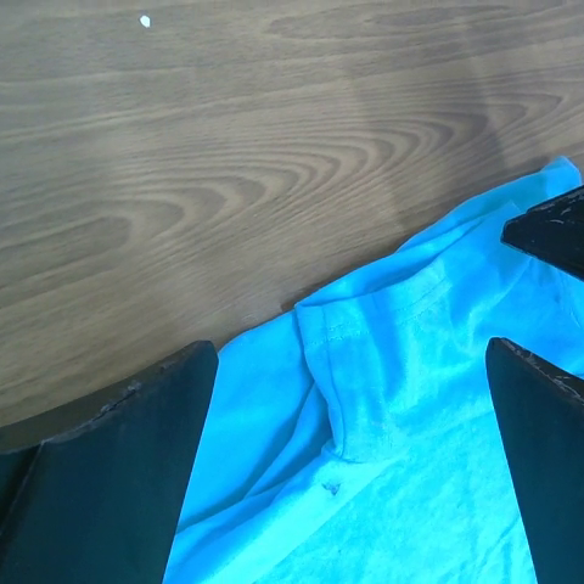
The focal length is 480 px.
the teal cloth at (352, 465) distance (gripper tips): 4in.
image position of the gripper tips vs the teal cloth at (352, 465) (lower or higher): Higher.
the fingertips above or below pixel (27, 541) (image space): Above.
